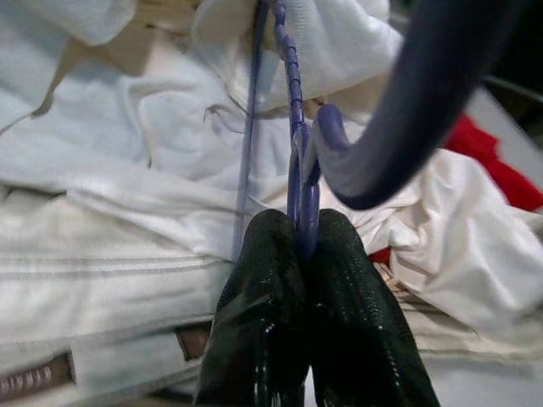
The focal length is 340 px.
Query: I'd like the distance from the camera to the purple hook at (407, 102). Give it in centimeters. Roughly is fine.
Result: ~5 centimeters.
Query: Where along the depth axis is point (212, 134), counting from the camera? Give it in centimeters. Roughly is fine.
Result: ~18 centimeters.
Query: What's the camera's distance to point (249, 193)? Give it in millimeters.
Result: ~184 millimeters.
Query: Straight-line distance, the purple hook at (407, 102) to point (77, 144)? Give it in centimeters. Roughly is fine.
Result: ~17 centimeters.
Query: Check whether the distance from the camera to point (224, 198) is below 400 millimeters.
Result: Yes.
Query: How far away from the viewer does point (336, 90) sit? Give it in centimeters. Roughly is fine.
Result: ~23 centimeters.
